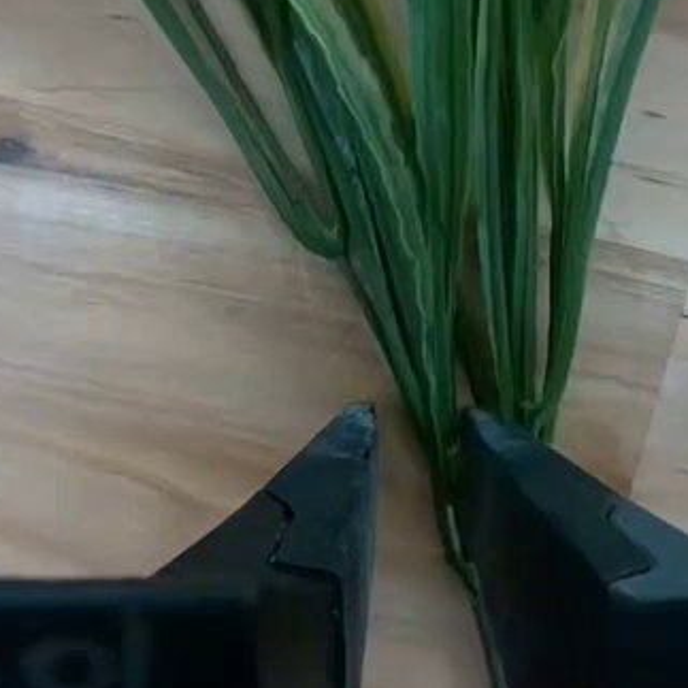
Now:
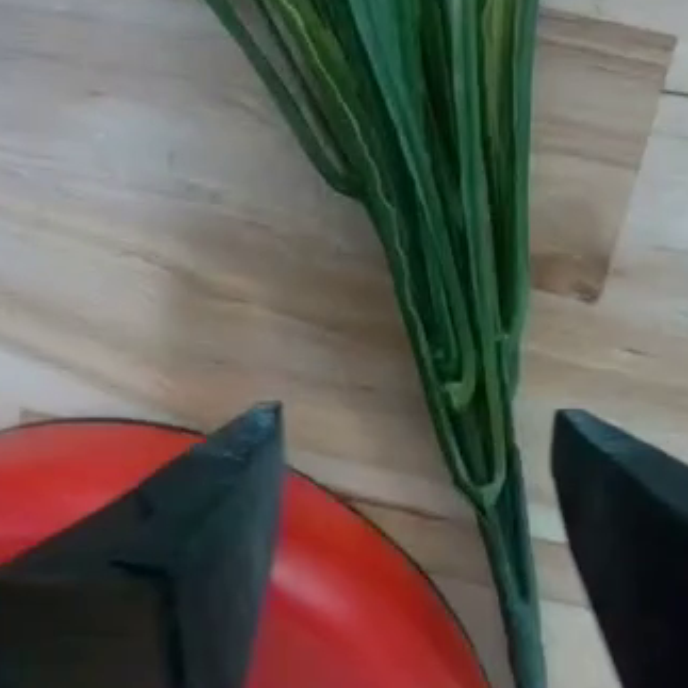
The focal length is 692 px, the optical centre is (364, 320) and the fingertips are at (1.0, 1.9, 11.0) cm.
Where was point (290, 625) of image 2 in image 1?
out of view
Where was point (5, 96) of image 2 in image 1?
out of view
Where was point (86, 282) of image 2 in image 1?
[61, 501]
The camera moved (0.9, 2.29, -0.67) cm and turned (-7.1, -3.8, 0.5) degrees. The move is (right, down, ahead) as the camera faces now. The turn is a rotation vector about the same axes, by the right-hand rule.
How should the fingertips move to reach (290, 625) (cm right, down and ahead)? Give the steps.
In image 1: out of view, so can't triangulate
Depth ≈ 11.3 cm
Right of the camera = (x - centre x) · depth / focal length = (290 - 364) · 11.3 / 692 = -1.2 cm
Down from the camera = (y - centre y) · depth / focal length = (625 - 320) · 11.3 / 692 = 5.0 cm
From the fingertips = (right, down, depth) - fingertips = (-1.2, 5.0, 11.3) - (1.0, 1.9, 11.0) = (-2.2, 3.1, 0.3) cm
Between the fingers? no
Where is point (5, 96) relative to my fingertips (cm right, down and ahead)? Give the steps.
In image 1: out of view, so can't triangulate
Depth ≈ 11.8 cm
Right of the camera = (x - centre x) · depth / focal length = (5 - 364) · 11.8 / 692 = -6.1 cm
Down from the camera = (y - centre y) · depth / focal length = (96 - 320) · 11.8 / 692 = -3.8 cm
From the fingertips = (right, down, depth) - fingertips = (-6.1, -3.8, 11.8) - (1.0, 1.9, 11.0) = (-7.1, -5.7, 0.8) cm
Between the fingers? no
